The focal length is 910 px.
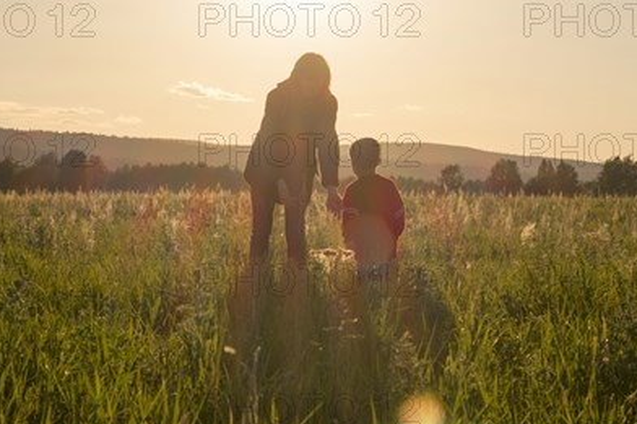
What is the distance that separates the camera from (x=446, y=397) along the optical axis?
156 inches

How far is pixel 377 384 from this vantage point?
13.9 feet

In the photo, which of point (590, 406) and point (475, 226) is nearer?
point (590, 406)

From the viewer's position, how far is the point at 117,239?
10916mm

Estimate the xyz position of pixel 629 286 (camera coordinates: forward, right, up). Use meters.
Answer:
(5.74, 1.98, -0.48)

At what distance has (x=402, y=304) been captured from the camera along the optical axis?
6408 mm

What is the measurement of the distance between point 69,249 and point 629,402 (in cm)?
682

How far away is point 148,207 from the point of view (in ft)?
55.5

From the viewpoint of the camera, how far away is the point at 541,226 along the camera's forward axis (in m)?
10.6

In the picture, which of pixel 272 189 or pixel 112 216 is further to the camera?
pixel 112 216

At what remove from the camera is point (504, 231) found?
11975 millimetres

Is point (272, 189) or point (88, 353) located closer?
point (88, 353)

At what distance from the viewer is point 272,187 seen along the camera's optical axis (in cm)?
847

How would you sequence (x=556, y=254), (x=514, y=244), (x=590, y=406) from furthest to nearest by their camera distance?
(x=514, y=244)
(x=556, y=254)
(x=590, y=406)

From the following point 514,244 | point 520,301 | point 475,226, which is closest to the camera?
point 520,301

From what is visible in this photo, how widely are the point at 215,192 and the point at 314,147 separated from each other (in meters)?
14.3

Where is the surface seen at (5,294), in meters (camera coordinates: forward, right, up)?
(5.33, -1.79, -0.48)

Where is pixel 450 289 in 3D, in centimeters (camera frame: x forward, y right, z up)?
(649, 95, -56)

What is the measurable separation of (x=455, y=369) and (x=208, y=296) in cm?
141

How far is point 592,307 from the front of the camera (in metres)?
5.68

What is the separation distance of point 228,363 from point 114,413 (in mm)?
1407

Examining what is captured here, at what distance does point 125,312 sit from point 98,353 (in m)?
1.78

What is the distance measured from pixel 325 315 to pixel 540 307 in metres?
1.39
